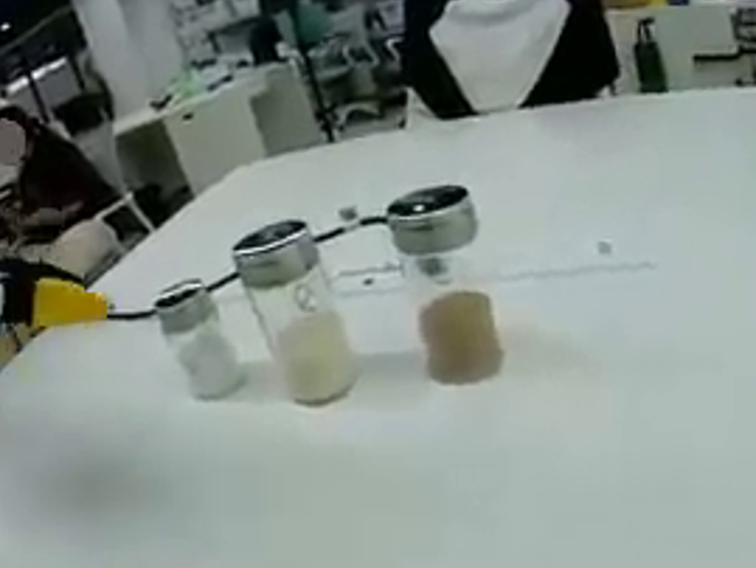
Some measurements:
**Question:** Turn the image upside down: which of the small seasoning bottle at column 189, row 316 or the black-and-silver lid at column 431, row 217 would now appear higher?
**Answer:** the small seasoning bottle

**Question:** Suppose a tracker confused the two and placed the small seasoning bottle at column 189, row 316 at the black-and-silver lid's location. In the image, is its error toward the right or left?
**Answer:** right

**Question:** If the robot pushed the small seasoning bottle at column 189, row 316 sideways toward the black-and-silver lid, would it push to the right or left, as seen by the camera?
**Answer:** right

**Question:** If this image were a map with north pointing down, which of the small seasoning bottle at column 189, row 316 or the black-and-silver lid would lie further north?
**Answer:** the small seasoning bottle

